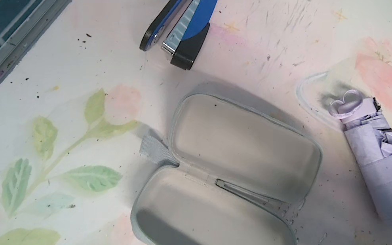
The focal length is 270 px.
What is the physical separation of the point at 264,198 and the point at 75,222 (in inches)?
7.83

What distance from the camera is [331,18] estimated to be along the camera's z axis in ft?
1.316

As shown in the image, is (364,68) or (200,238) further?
(364,68)

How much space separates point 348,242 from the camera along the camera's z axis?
1.041 feet

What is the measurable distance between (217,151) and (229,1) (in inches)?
8.08

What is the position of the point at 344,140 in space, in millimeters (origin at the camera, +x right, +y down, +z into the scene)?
(212, 25, 350)

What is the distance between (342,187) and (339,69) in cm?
16.6

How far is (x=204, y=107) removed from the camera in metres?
0.332

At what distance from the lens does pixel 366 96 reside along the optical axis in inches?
14.71

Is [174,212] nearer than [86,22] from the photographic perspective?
Yes

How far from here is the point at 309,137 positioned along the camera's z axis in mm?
329

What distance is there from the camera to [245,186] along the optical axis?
31.6 cm

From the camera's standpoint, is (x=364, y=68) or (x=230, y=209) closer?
(x=230, y=209)

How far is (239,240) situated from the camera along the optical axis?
0.302 meters

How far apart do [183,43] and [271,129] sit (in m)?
0.150

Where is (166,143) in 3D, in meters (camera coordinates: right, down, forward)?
(-0.031, 0.022, 0.316)

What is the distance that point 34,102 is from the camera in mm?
311

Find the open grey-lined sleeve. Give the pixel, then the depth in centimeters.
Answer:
(225, 191), 31.1 centimeters
